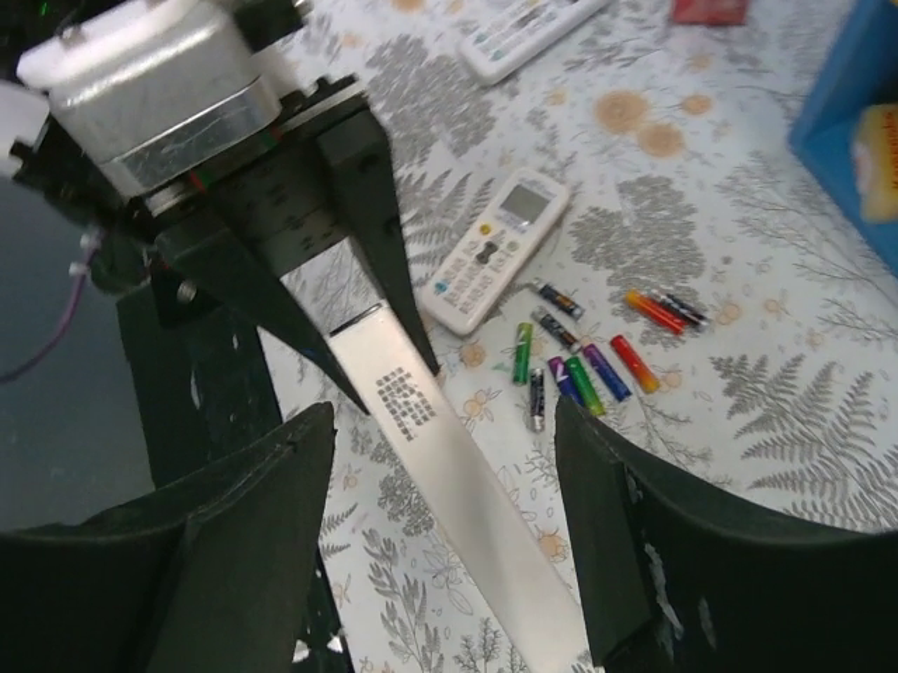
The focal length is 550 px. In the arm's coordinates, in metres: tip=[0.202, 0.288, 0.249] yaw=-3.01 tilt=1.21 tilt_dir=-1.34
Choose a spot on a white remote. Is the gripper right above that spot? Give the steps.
White remote: at (510, 230)
Where the gripper would land: (538, 482)
Gap right in the image ≈ -0.008 m
Gap up in the image ≈ 0.173 m
Image right, in the arm's axes = (cos(yaw), sin(yaw)) = (cos(-3.01), sin(-3.01)) = (-0.991, -0.131)
Image up, in the arm's axes = (-sin(yaw), cos(yaw)) = (0.131, -0.991)
Move = gap right × image right + gap up × image up = -0.008 × (-0.991, -0.131) + 0.173 × (0.131, -0.991) = (0.031, -0.170) m
Goal = tip + move = (0.202, 0.288) + (0.031, -0.170) = (0.233, 0.118) m
Distance to move = √(0.031² + (-0.170)²) = 0.173 m
Lined up (within 0.02 m)? 0.173 ≥ 0.02, so no
